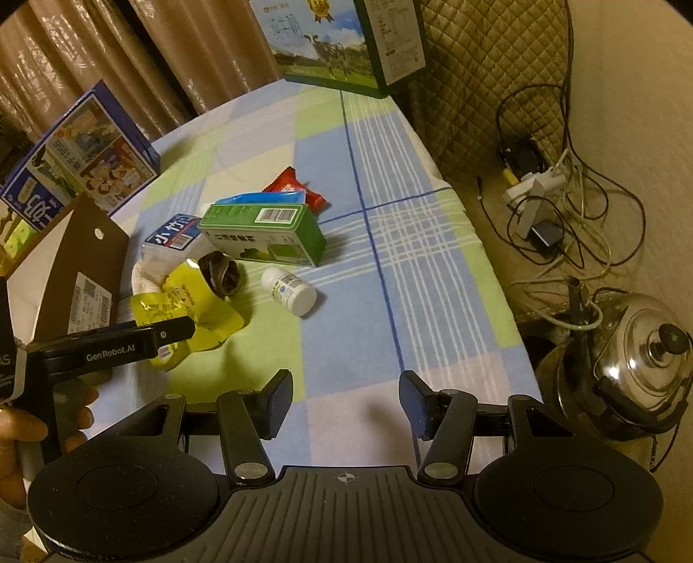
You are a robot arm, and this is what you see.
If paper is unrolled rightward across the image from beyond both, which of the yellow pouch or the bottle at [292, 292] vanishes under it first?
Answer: The yellow pouch
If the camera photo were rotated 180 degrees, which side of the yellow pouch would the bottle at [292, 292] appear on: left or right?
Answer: Left
